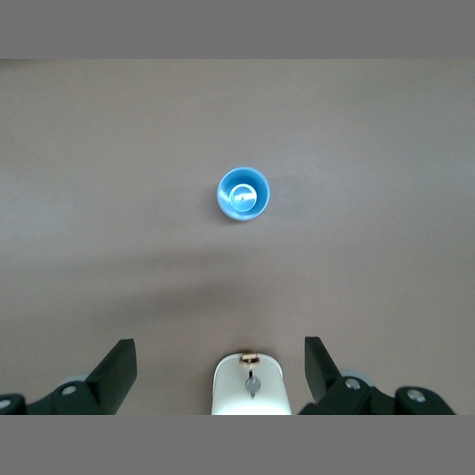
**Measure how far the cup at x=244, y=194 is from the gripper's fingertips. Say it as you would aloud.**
Sixteen inches.

